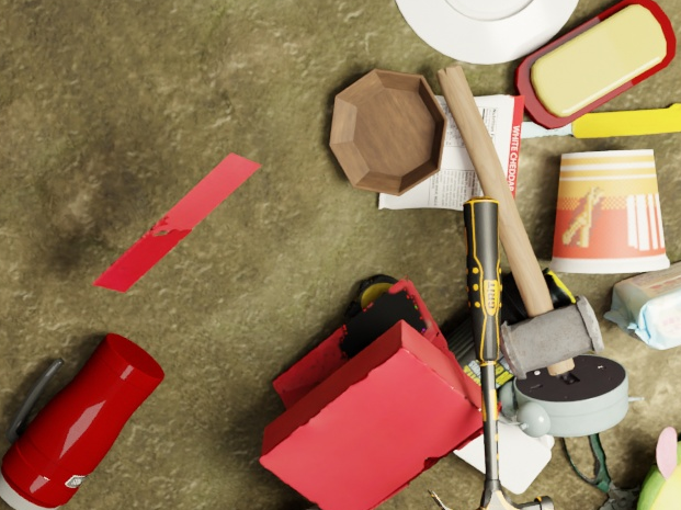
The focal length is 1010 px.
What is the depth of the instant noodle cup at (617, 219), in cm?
106.1
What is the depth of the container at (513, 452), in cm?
114.6
